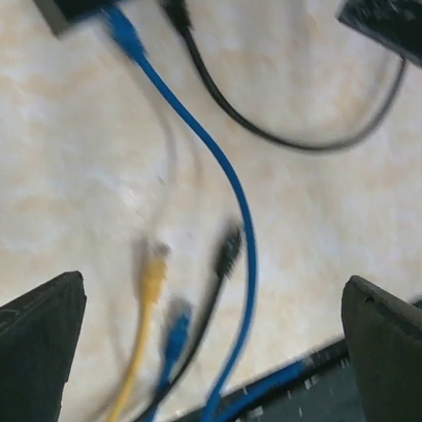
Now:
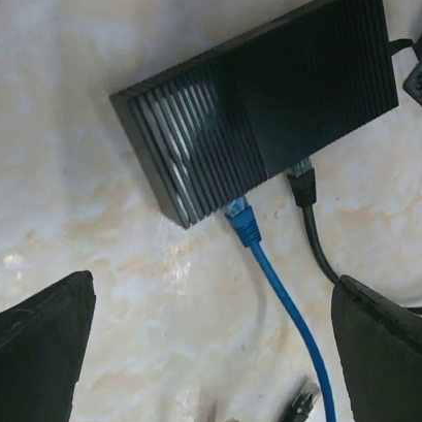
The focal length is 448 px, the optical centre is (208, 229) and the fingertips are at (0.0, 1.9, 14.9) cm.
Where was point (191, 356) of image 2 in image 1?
[109, 184]
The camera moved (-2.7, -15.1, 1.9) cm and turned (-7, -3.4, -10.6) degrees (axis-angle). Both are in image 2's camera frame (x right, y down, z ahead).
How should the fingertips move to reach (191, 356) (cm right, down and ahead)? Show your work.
Match in image 1: (109, 184)
Lens distortion: small
With the camera's turn undone = (109, 184) rotated by (7, 3.4, 10.6) degrees = (150, 113)
Shift in y = 113 − 356 = -243 px
Pixels from centre = 113 − 229 = -116 px
Depth = (focal length × move down − pixels from centre × move ahead) / shift = (448 × (-15.1) − (-116) × 1.9) / (-243) = (-6764.8 − (-220.4)) / (-243) = -6544.4 / (-243) = 26.9 cm
Right of the camera = (x − centre x) × depth / focal length = (191 − 208) × 26.9 / 448 = -1.0 cm
Down from the camera = (y − centre y) × depth / focal length = (356 − 229) × 26.9 / 448 = 7.6 cm
Offset = (right, down, depth) − fingertips = (-1.0, 7.6, 26.9) − (0.0, 1.9, 14.9) = (-1.0, 5.7, 12.0) cm
Between the fingers? no
